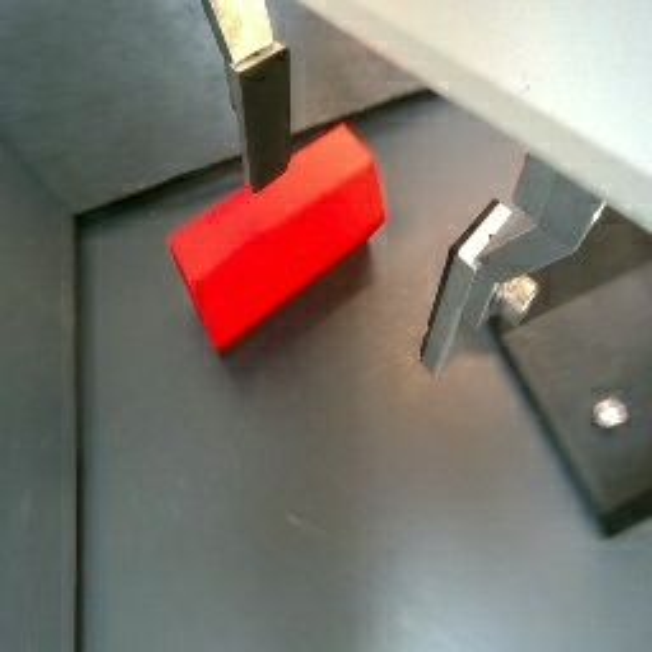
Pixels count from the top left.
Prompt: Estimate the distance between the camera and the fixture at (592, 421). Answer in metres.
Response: 0.175

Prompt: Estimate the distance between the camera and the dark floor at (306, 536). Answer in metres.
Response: 0.168

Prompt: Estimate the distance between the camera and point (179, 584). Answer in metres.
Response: 0.162

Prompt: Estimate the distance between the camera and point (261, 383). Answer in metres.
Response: 0.199

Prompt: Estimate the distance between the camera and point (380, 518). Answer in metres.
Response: 0.170

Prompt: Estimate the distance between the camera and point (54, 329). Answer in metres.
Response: 0.198

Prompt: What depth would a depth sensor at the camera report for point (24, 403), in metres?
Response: 0.172

